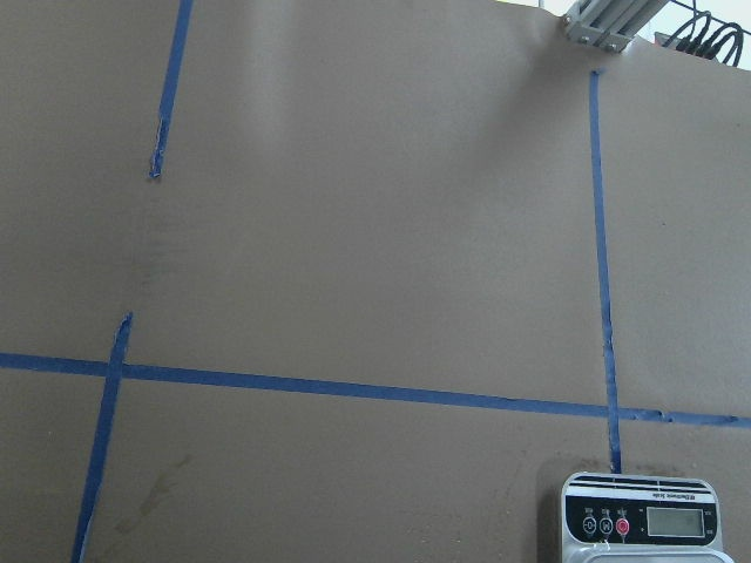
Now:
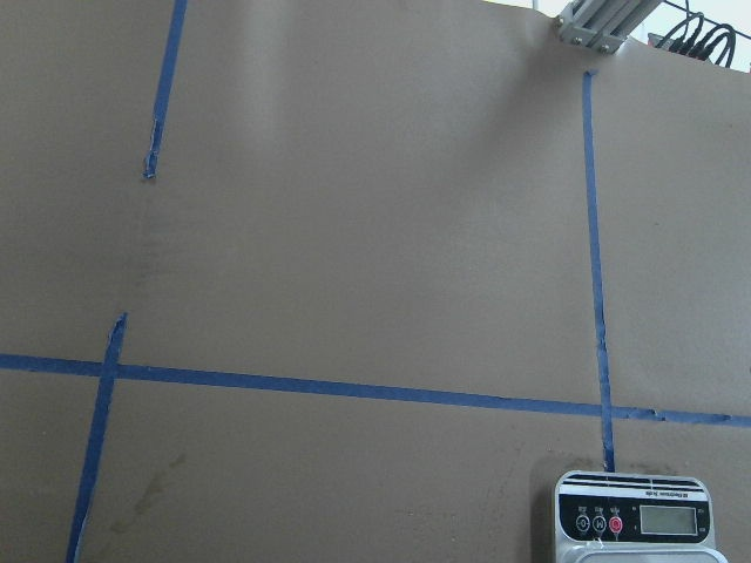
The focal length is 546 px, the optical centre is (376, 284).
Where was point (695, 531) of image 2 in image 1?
[702, 534]
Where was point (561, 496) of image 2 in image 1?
[568, 498]
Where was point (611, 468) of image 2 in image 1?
[618, 470]
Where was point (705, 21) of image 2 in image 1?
[712, 20]
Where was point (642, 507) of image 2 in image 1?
[649, 509]
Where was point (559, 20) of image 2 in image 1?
[566, 19]
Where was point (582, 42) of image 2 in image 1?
[589, 41]
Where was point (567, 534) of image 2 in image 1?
[574, 536]
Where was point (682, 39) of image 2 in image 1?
[689, 38]
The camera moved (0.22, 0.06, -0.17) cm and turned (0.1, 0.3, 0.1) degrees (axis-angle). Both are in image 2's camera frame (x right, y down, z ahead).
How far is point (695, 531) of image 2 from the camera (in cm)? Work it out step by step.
Match in image 1: (702, 534)
Lens distortion: small
Without the rotation = (702, 534) rotated by (-0.1, -0.3, -0.1) degrees = (699, 534)
Disparity in x = 699 - 695 = 4 px, too small to triangulate
Depth ≈ 44.4 cm
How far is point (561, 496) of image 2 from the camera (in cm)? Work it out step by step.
Match in image 1: (568, 498)
Lens distortion: small
Without the rotation = (568, 498) rotated by (-0.1, -0.3, -0.1) degrees = (565, 498)
Disparity in x = 565 - 561 = 4 px, too small to triangulate
Depth ≈ 42.3 cm
